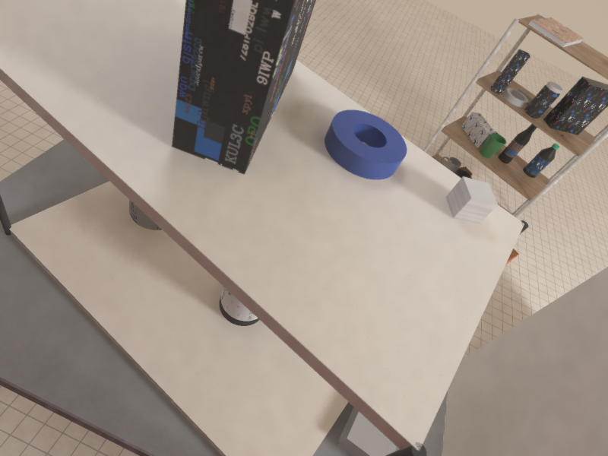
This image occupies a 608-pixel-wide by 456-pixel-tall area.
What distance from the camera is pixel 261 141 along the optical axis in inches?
12.98

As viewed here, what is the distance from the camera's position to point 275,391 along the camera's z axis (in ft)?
1.611

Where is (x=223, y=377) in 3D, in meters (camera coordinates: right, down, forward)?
(-0.097, 0.180, 0.481)

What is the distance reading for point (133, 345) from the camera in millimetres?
472

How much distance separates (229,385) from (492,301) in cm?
154.6

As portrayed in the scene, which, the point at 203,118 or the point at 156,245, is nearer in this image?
the point at 203,118

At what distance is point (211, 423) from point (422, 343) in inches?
11.77

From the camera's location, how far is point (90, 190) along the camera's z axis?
588 mm

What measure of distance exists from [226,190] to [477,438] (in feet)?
2.669

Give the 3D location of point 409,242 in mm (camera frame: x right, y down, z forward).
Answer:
(81, 11, 310)

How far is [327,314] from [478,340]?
152.6 cm

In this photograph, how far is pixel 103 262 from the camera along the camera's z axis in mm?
524

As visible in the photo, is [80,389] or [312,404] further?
[312,404]

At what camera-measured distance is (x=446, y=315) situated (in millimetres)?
276

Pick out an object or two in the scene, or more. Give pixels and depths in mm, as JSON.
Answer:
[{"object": "cube", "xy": [471, 201], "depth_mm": 330}]

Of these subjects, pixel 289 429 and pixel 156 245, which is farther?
pixel 156 245

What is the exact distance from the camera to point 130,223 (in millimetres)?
574

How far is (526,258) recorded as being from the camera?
1994 millimetres
